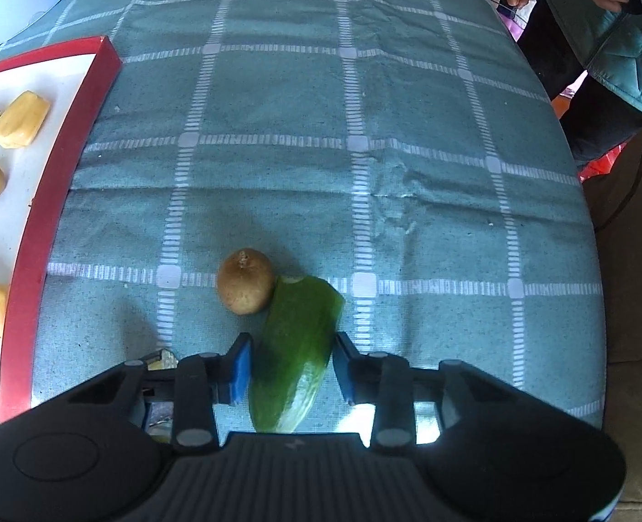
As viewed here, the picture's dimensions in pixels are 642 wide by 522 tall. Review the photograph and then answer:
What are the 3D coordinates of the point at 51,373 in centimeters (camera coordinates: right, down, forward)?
(-15.7, 6.8, 14.6)

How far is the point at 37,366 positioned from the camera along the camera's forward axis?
144 millimetres

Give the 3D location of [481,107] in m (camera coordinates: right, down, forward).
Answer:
(0.129, -0.120, 0.229)

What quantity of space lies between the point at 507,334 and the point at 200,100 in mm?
249

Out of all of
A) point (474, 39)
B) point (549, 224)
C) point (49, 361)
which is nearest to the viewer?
point (49, 361)

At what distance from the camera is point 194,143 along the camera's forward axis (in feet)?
0.630

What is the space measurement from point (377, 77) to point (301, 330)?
0.190 meters

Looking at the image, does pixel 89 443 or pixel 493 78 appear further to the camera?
pixel 493 78

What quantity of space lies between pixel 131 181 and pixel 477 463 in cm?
21.5

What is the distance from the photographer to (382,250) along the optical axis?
0.614 ft

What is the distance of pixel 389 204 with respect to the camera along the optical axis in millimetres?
195

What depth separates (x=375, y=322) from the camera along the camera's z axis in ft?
0.576

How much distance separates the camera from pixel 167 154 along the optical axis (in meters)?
0.188

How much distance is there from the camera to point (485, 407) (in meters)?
0.068

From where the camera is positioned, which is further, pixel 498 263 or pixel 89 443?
pixel 498 263

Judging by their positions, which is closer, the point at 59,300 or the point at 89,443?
the point at 89,443

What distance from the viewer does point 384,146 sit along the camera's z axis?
0.668ft

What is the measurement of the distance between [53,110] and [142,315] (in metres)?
0.189

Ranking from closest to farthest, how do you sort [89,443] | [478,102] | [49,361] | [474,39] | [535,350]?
[89,443] → [49,361] → [535,350] → [478,102] → [474,39]

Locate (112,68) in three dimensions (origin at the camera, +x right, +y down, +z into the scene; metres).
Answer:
(-0.153, -0.146, 0.190)

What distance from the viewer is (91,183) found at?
179 millimetres

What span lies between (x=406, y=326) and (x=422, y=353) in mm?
17

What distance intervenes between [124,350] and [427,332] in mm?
165
